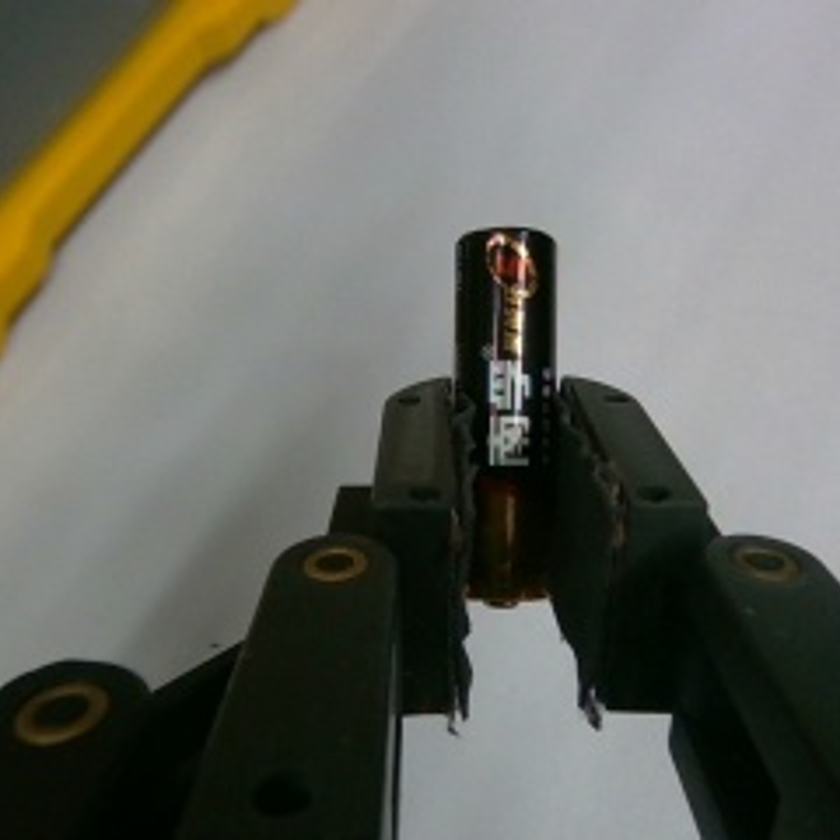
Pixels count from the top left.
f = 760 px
- the small battery at (502, 253) max extent (mm): 44
- depth of the small battery at (502, 253) (mm): 89
